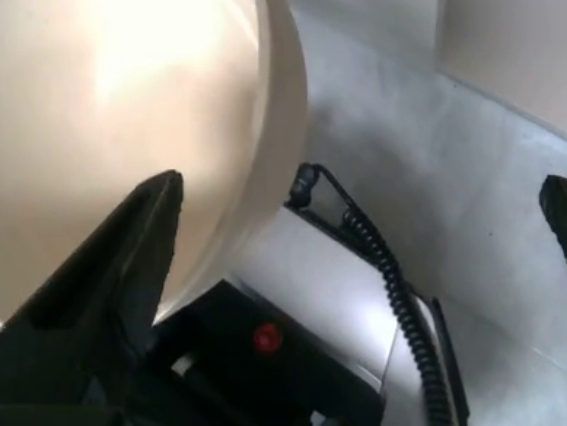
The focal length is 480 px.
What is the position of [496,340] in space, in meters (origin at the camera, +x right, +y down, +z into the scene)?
(0.293, 0.176, 0.636)

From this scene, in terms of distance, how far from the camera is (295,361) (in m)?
0.484

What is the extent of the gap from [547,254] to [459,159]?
177 millimetres

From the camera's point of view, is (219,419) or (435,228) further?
(435,228)

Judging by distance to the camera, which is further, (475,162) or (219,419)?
(475,162)

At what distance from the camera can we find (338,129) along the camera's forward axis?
718 mm

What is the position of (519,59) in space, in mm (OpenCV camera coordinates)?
(280, -183, 536)

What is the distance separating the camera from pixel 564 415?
0.605 metres

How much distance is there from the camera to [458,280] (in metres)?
0.656

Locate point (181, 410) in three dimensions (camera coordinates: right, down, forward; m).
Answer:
(-0.091, 0.178, 0.444)

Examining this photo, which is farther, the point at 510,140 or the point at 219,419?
the point at 510,140

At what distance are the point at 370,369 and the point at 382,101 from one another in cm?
40.2

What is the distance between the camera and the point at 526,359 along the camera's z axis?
0.623 meters

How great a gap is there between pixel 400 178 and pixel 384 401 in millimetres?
333

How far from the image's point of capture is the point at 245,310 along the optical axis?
1.654ft

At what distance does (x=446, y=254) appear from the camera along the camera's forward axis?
0.663m

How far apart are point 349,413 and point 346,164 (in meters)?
0.366

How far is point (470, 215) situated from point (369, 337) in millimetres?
288

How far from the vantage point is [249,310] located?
504mm

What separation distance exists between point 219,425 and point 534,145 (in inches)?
20.56

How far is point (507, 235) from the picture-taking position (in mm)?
640
